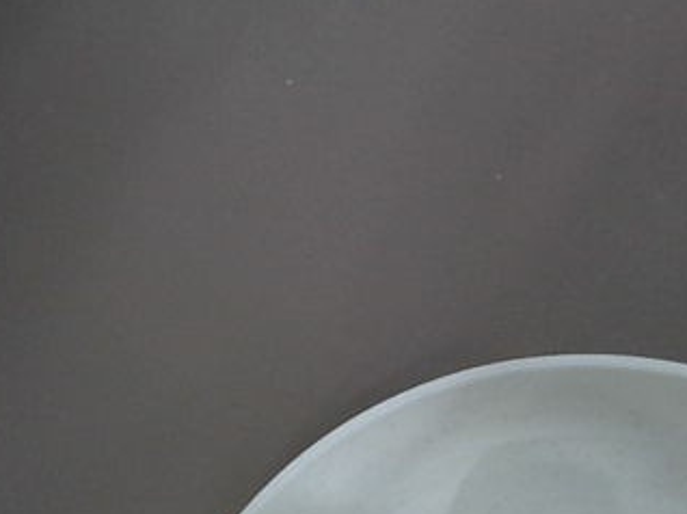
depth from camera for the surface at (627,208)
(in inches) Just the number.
10.4
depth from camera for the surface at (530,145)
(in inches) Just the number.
11.1
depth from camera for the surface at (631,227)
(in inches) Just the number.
10.3
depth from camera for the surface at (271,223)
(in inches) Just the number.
11.8
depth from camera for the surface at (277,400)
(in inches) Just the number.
10.8
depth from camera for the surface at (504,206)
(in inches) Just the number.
10.9
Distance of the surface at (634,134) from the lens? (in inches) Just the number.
10.8
